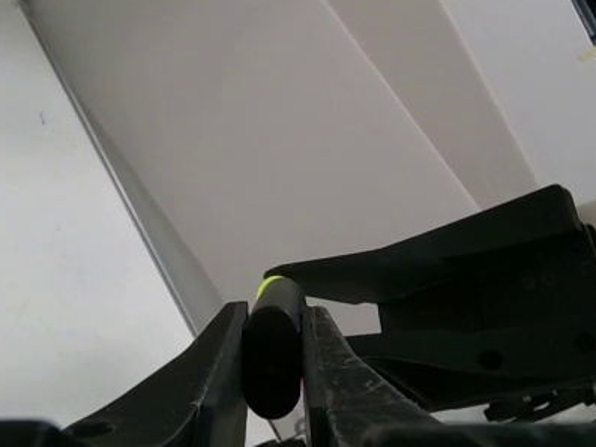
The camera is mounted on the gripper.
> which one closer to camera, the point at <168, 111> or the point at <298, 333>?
The point at <298, 333>
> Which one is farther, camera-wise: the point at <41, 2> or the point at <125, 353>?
The point at <41, 2>
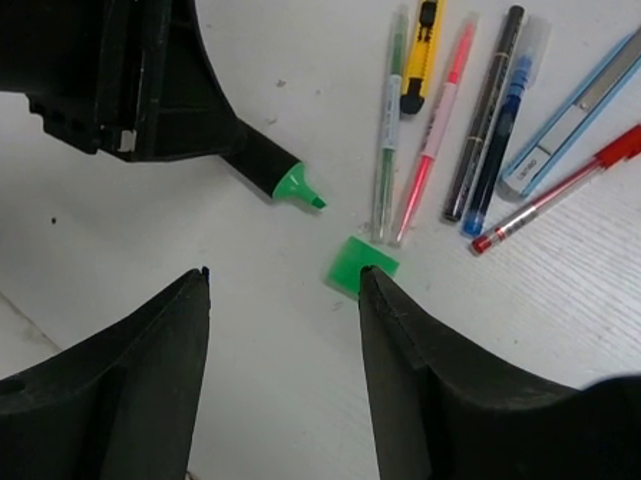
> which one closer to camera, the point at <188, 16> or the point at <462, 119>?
The point at <188, 16>
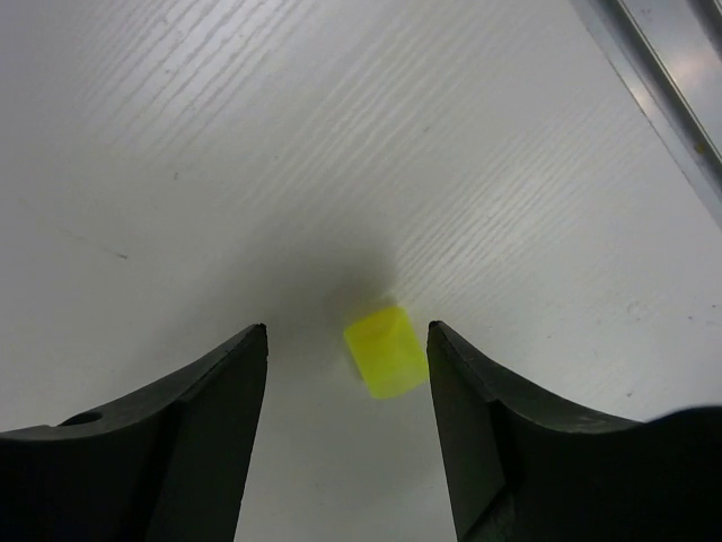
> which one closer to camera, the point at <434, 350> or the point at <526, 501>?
The point at <526, 501>
